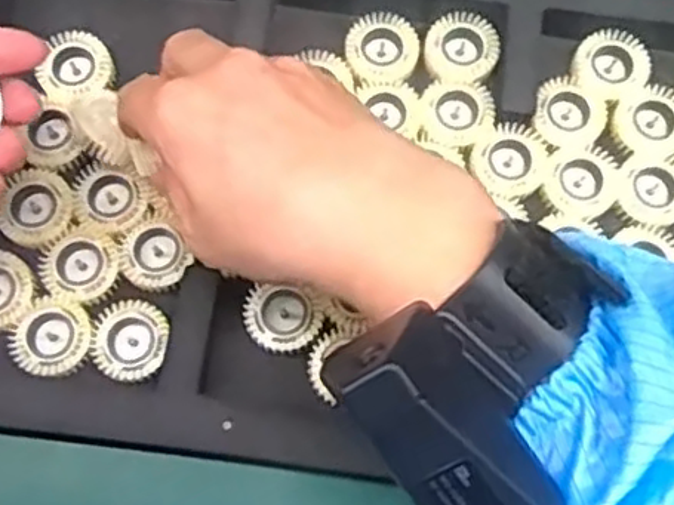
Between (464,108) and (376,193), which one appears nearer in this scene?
(376,193)

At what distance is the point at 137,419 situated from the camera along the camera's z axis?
0.323 meters

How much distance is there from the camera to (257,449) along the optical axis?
32.3 centimetres

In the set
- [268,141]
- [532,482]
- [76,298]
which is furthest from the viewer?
[76,298]

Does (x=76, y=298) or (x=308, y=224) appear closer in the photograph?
(x=308, y=224)

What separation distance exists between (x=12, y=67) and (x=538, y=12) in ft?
0.698

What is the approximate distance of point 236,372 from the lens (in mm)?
341

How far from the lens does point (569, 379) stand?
9.66 inches

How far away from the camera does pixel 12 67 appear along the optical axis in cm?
31.2

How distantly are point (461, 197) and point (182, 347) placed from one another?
13.4cm

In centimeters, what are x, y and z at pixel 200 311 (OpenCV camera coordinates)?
(-5.3, 2.3, 33.7)

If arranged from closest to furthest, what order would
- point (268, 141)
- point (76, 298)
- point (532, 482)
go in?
1. point (532, 482)
2. point (268, 141)
3. point (76, 298)

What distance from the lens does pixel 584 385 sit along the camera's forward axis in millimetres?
245

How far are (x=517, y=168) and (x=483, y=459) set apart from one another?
0.579 feet

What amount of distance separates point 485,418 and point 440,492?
22 mm

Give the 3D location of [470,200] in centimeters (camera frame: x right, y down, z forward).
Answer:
(3.9, -1.5, 25.6)

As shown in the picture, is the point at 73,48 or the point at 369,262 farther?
the point at 73,48

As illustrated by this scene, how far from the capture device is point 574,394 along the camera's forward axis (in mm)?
245

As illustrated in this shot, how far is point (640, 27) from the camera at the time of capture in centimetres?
37.2

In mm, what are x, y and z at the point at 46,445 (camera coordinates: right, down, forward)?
(-117, 78, 351)

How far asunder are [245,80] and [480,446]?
132mm

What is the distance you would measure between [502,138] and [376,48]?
6.9 centimetres

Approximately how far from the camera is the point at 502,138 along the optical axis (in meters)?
0.366
